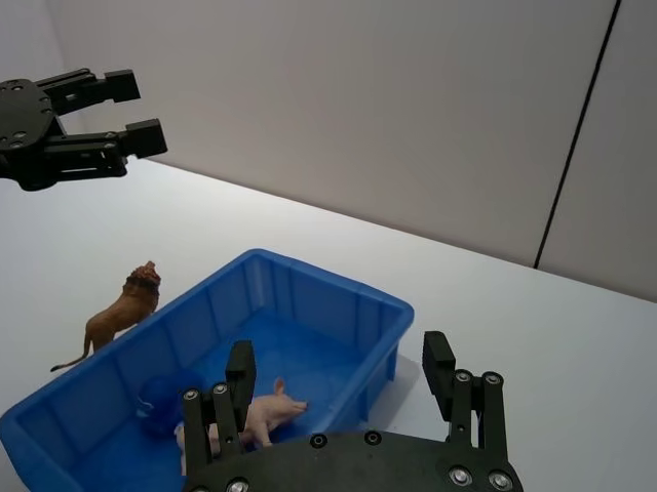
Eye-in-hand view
**Question:** What's the z-distance of the point at <385, 120> from the camera? In mm, please.
**Answer:** 519 mm

**Question:** Estimate the distance from the camera to the point at <119, 64>. In mm, please.
**Answer:** 748 mm

**Question:** Are the camera and the pink doll at <262, 414> separated by more than 700 mm?
**Answer:** No

**Question:** depth of the box at <339, 281>
In mm, please.
**Answer:** 360 mm

**Question:** Find the distance between the point at <79, 43> and the camera. In mm, please.
**Answer:** 787 mm

**Question:** Report the depth value at the point at <36, 109>. In mm, please.
**Answer:** 226 mm

**Question:** how much farther is the point at <539, 195> compared to the point at <193, 408>
In mm, please.
**Answer:** 323 mm

